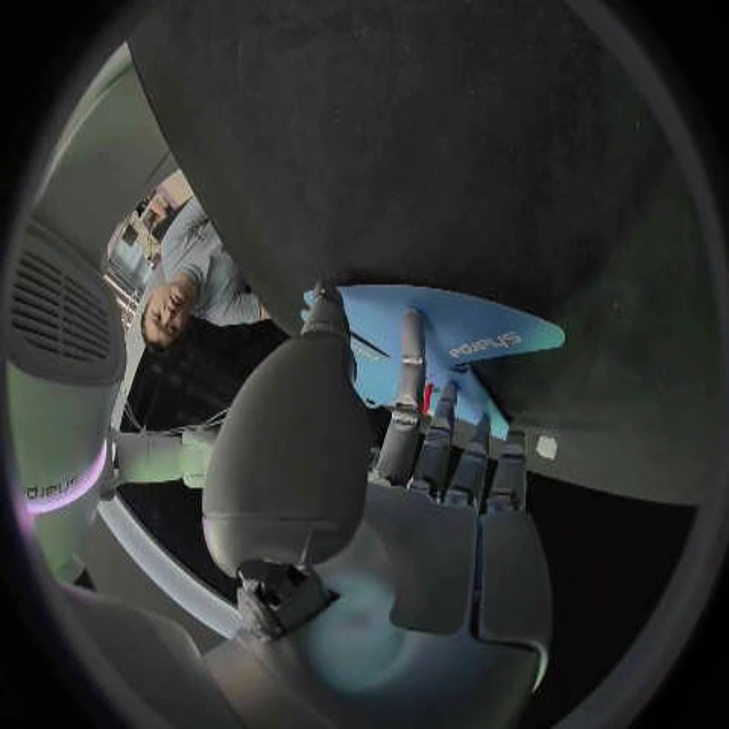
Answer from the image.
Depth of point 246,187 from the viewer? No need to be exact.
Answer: Maybe 12 centimeters.
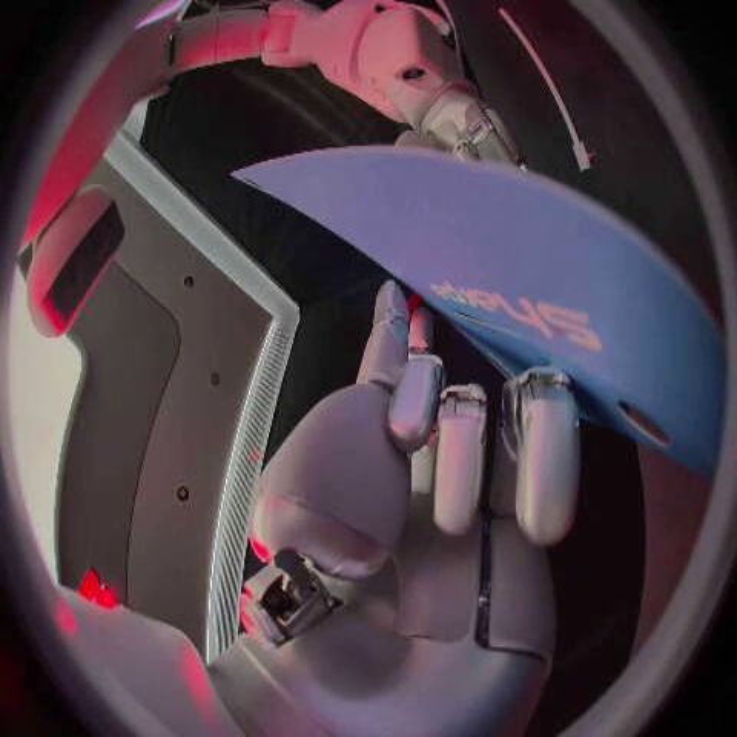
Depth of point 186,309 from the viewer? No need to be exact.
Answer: Maybe 106 centimeters.
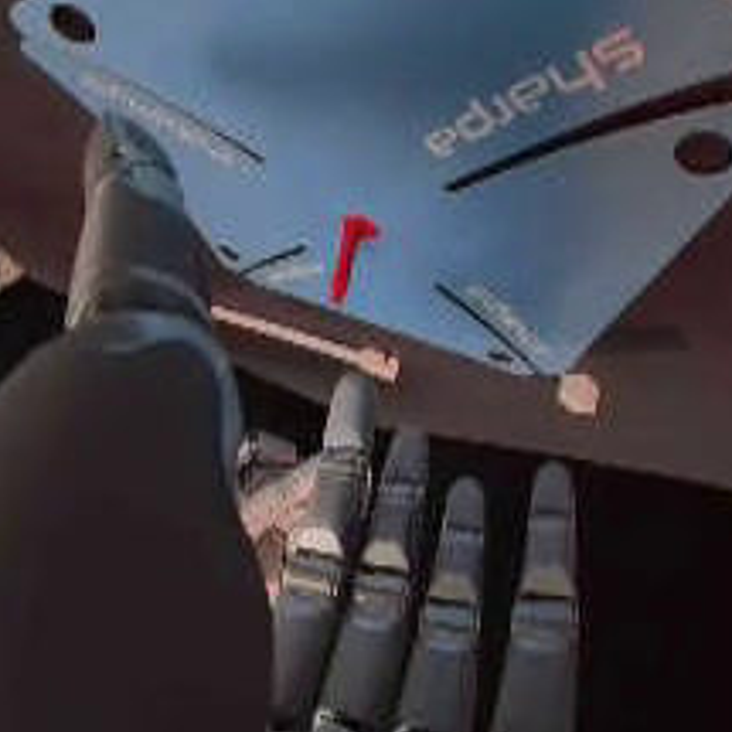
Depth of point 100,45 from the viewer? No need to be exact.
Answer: Maybe 12 centimeters.
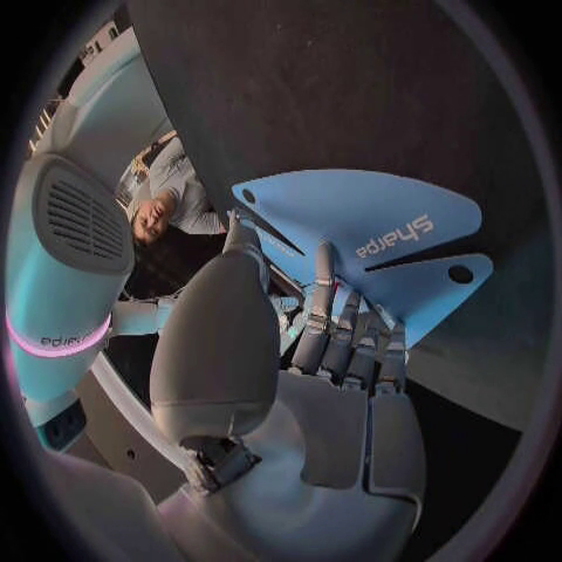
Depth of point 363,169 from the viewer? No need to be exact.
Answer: Maybe 7 centimeters.
